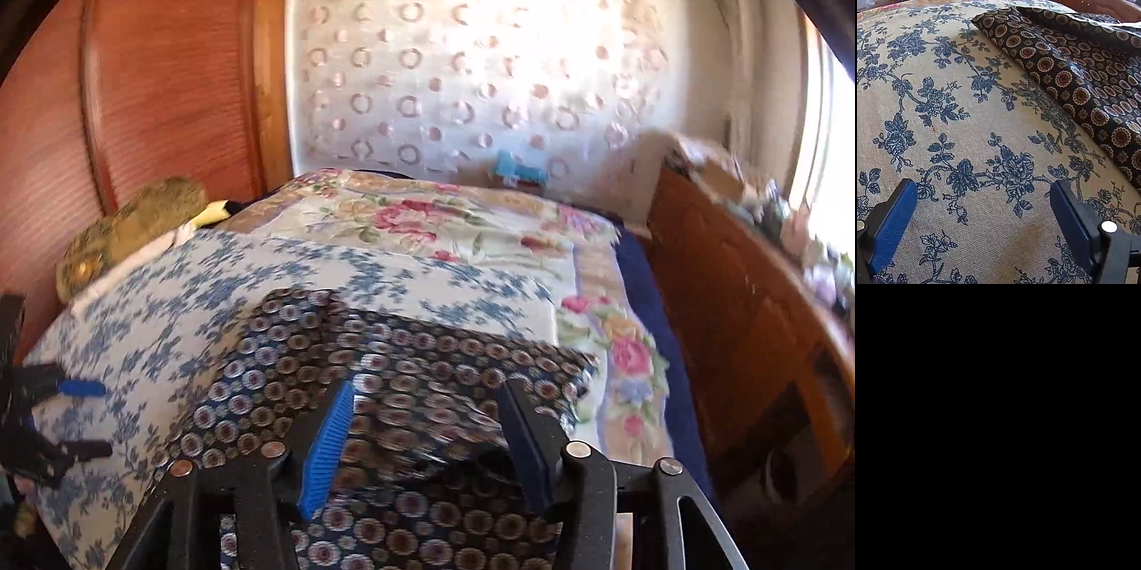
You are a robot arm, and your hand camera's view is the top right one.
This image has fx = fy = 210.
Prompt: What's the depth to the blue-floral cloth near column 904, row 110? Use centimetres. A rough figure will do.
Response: 16

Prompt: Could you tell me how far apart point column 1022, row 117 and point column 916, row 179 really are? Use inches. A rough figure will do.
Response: 4

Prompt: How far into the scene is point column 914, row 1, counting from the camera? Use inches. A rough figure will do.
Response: 42

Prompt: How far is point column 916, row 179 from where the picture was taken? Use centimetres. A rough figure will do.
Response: 13

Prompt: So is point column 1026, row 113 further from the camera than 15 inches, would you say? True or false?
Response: False.

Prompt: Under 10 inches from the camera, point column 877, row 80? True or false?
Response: True.

